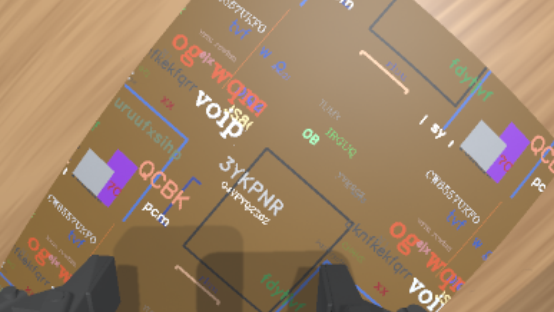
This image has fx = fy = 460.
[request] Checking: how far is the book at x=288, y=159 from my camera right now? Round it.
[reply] 16 centimetres
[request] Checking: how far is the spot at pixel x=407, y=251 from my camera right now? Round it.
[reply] 16 centimetres
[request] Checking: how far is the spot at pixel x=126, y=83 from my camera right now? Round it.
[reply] 17 centimetres
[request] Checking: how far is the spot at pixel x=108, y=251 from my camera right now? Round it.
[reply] 17 centimetres
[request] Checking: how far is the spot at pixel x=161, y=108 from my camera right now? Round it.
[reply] 17 centimetres
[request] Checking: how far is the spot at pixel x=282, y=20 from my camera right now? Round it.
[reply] 16 centimetres
